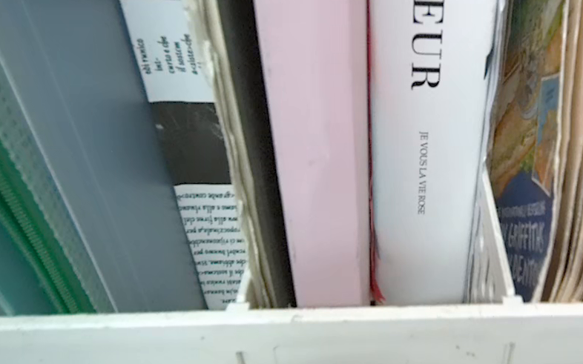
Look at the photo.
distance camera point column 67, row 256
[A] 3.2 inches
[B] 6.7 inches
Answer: B
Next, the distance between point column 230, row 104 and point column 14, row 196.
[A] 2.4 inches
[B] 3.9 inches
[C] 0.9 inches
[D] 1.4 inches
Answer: A
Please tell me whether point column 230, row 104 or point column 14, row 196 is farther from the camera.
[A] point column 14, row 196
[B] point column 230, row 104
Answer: A
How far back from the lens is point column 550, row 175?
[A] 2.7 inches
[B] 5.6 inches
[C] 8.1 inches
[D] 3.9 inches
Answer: B
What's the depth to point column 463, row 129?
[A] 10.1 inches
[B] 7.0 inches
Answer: B
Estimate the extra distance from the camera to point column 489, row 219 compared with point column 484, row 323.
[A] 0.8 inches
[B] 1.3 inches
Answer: B
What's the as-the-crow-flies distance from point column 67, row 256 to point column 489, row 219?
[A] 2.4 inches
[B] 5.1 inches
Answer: B
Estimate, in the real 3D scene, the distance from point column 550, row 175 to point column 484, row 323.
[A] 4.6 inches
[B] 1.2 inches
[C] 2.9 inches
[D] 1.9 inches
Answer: D
